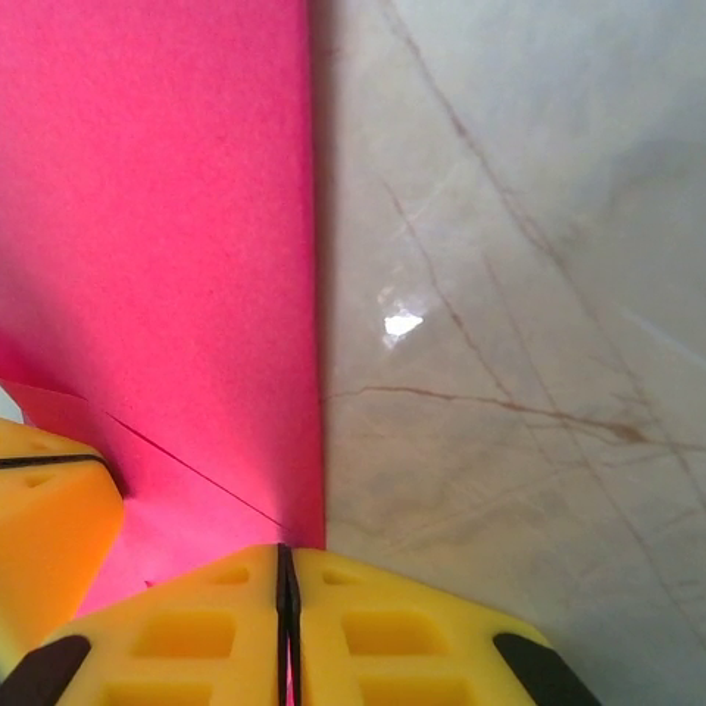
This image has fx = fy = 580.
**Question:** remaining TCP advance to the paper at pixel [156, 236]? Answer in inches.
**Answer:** Around 0.3 inches forward.

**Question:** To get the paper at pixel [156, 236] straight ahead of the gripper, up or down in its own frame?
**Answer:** Move the gripper up.

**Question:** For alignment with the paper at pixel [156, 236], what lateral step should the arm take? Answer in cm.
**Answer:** 1.8 centimeters to the left or so.

